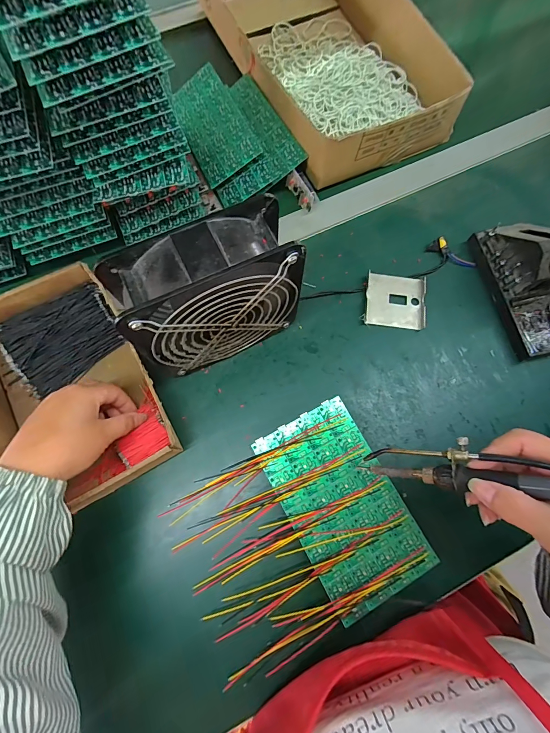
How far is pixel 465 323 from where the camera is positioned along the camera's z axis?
39.1 cm

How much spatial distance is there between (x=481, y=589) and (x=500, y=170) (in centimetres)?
55.6

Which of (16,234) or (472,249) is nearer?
(16,234)

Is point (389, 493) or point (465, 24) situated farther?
point (465, 24)

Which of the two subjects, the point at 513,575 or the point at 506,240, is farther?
the point at 513,575

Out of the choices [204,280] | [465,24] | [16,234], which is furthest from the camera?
[465,24]

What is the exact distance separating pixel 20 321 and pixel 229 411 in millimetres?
251

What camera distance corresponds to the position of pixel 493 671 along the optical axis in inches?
8.63

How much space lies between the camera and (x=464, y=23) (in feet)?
3.135

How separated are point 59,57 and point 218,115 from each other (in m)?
0.239

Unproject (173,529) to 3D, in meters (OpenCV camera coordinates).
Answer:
(-0.099, 0.160, 0.324)

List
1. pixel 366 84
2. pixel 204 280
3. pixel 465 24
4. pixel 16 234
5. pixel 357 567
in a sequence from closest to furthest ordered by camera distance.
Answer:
pixel 204 280 < pixel 357 567 < pixel 16 234 < pixel 366 84 < pixel 465 24

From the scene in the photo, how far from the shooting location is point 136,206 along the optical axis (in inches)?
15.79

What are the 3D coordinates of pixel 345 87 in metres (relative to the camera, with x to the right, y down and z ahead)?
(0.102, -0.405, 0.482)

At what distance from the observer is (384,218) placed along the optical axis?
1.403 ft

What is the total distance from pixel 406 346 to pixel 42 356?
0.402 meters

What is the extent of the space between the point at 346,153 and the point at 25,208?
0.365 metres

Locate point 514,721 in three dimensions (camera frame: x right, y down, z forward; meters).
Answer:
(0.140, 0.208, 0.194)

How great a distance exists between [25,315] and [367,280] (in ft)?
1.274

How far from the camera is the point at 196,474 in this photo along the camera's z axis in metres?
0.339

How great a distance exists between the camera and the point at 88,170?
0.328 metres

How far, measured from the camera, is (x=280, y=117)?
0.445 metres

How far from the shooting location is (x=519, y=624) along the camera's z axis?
14.83 inches
